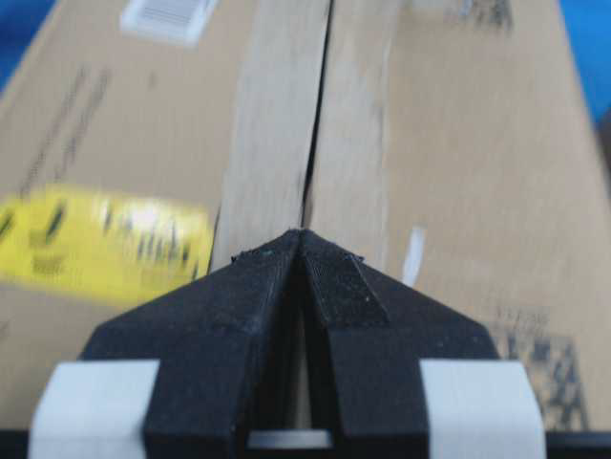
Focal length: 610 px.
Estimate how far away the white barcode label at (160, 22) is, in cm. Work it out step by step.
Real span ≈ 3.0 cm
Endpoints: (120, 22), (206, 22)
Span in pixels = 206 - 120 = 86 px
Depth = focal length · real span / span in pixels = 610 · 3.0 / 86 = 21.3 cm
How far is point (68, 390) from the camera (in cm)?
6.7
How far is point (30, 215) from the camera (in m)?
0.160
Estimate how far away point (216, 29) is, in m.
0.217
